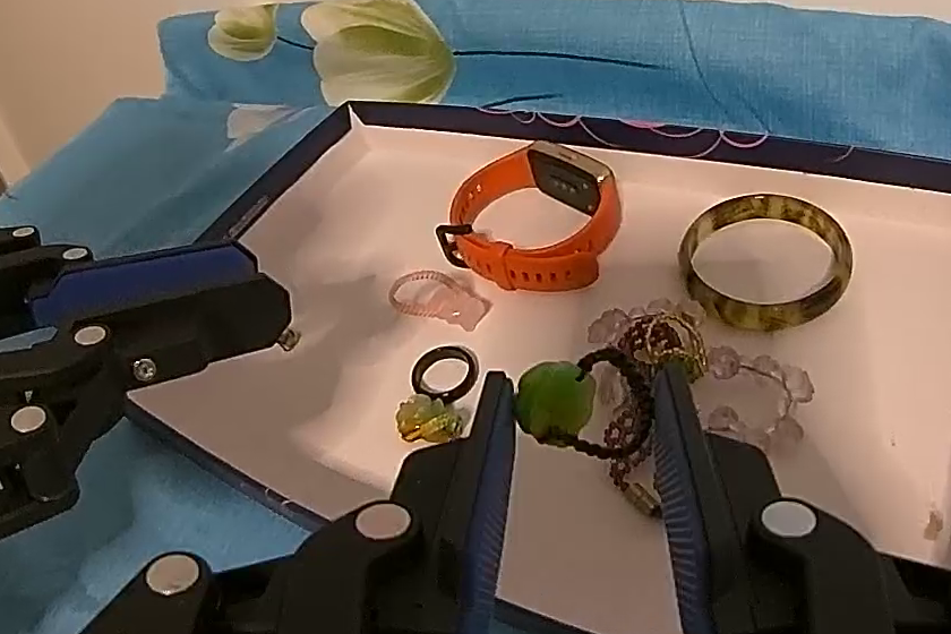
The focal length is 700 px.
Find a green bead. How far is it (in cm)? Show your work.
Location: (553, 405)
Opposite edges: (554, 362), (554, 444)
Size in pixels = 444 - 362 = 82 px
Actual size ≈ 1.5 cm
Distance from the camera = focal length × actual size / size in pixels = 700 × 1.5 / 82 = 12.8 cm
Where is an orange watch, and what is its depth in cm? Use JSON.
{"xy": [553, 170], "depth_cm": 28.0}
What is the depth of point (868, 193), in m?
0.246
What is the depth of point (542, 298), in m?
0.249
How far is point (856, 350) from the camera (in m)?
0.209
